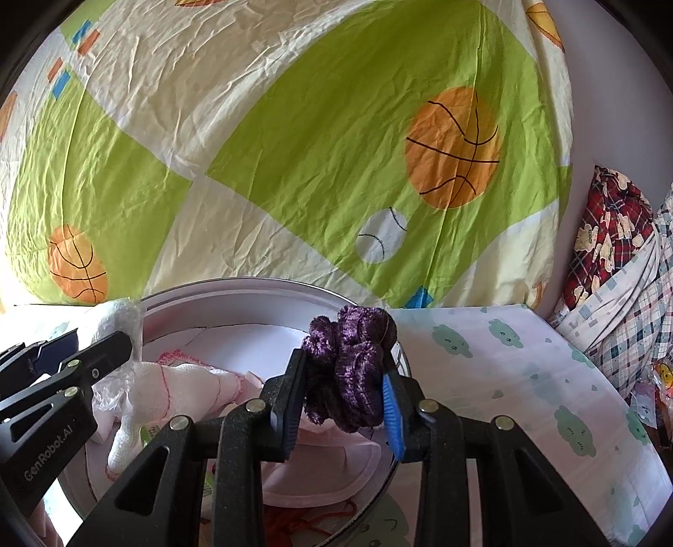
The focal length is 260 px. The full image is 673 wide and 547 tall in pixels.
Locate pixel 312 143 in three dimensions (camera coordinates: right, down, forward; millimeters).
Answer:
(-29, -159, 247)

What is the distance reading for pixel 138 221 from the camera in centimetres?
23.7

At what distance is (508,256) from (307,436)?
35.1 centimetres

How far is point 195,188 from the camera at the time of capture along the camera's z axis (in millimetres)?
239

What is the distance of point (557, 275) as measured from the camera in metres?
0.374

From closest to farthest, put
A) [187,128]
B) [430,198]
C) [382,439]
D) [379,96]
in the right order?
1. [382,439]
2. [187,128]
3. [379,96]
4. [430,198]

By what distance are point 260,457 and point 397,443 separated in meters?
0.042

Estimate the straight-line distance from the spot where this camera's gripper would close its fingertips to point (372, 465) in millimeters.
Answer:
74

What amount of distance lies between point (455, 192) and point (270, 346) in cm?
27.9

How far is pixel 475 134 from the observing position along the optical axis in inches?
9.59

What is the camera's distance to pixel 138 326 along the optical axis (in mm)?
121

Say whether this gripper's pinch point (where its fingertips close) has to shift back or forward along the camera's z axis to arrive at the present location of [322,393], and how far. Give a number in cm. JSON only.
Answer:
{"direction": "back", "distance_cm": 2.3}

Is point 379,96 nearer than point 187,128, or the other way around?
point 187,128

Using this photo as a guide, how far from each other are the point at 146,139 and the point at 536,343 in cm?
53.9

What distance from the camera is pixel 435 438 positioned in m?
0.061

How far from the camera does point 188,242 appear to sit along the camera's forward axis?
27.6cm

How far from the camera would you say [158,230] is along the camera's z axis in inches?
10.01

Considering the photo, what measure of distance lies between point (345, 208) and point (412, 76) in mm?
186

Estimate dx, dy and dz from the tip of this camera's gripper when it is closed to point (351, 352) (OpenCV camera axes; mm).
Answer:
(4, -10, -23)

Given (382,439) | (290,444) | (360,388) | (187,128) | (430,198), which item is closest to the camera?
(290,444)

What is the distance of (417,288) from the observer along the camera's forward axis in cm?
34.0

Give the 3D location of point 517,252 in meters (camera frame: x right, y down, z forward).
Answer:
(0.256, -0.054, 0.306)

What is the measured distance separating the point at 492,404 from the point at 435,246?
202 millimetres

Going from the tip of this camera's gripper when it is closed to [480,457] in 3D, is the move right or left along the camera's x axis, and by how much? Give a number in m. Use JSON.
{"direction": "right", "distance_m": 0.044}

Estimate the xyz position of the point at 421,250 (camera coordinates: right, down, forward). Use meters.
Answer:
(0.103, -0.050, 0.313)

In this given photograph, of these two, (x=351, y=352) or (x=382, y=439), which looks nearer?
(x=351, y=352)
